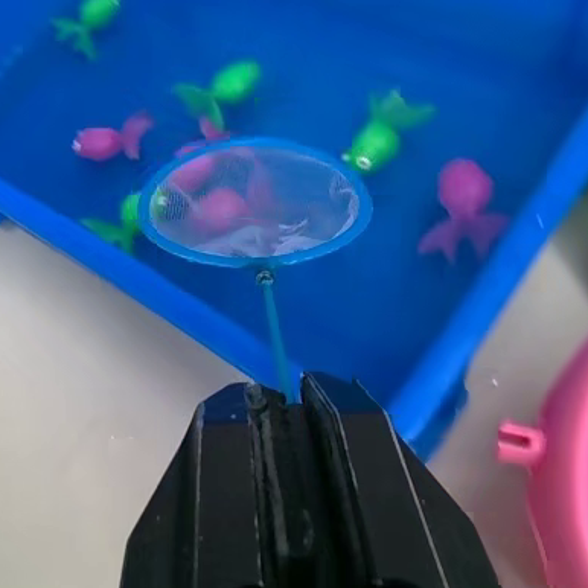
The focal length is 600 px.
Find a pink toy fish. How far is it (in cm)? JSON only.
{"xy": [99, 143], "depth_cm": 28.2}
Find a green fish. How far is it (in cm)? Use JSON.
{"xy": [235, 83], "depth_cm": 27.0}
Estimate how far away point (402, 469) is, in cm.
6.6
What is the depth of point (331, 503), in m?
0.066
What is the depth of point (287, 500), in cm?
6.6
